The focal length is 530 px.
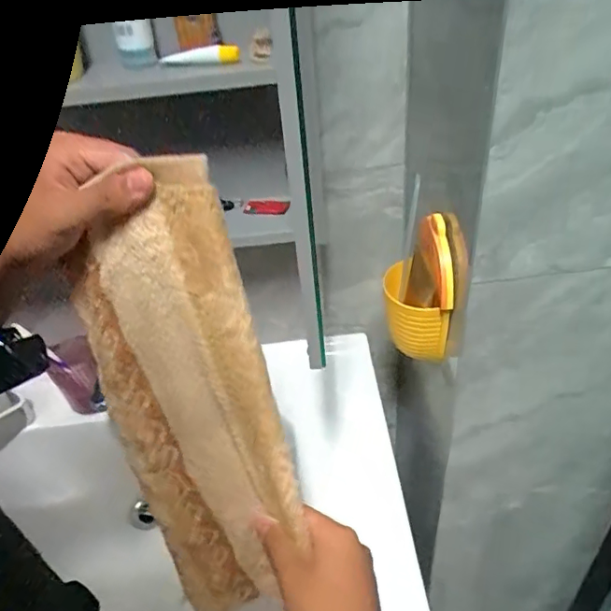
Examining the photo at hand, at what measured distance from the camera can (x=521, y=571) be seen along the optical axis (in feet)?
3.320

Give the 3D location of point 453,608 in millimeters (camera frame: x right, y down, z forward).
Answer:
(328, 672, 1180)

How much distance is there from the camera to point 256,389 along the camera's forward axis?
36.3 centimetres

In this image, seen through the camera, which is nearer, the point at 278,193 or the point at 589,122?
the point at 589,122

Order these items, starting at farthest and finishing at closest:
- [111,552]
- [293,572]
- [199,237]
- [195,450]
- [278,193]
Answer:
[111,552]
[278,193]
[195,450]
[293,572]
[199,237]

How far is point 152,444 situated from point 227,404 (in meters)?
0.077

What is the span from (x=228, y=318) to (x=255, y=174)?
1.285 ft

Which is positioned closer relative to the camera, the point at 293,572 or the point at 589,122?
the point at 293,572

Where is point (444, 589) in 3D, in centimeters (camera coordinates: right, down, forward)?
(30.0, 61.4, 115.2)

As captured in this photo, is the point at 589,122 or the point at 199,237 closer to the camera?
the point at 199,237

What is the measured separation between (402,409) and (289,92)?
1.978ft

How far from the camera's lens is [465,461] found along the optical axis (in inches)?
32.27

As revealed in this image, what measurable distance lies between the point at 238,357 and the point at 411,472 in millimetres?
564

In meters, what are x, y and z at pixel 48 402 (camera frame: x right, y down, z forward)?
(-0.442, 0.166, 0.913)

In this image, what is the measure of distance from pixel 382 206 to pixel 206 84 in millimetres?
311

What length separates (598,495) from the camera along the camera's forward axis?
0.793 m

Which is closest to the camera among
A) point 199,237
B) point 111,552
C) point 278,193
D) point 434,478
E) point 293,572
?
point 199,237

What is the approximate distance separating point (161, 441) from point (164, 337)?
0.093 meters

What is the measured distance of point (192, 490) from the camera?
42.3 centimetres

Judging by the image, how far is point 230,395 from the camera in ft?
1.231

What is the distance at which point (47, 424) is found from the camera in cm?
91.6

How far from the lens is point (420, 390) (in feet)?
2.533

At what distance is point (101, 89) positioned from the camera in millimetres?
738
